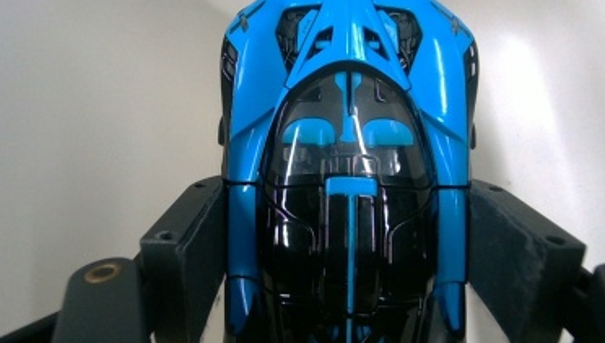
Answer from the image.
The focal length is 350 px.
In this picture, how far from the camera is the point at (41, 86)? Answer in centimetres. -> It's 23.6 centimetres away.
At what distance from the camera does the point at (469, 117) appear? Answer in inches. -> That's 3.5 inches.
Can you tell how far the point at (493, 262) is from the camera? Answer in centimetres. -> Looks like 7.7 centimetres.
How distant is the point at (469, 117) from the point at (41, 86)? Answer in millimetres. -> Close to 265 millimetres.
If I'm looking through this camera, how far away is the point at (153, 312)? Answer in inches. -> I'd estimate 2.7 inches.
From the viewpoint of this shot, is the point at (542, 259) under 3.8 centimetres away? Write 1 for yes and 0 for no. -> 0
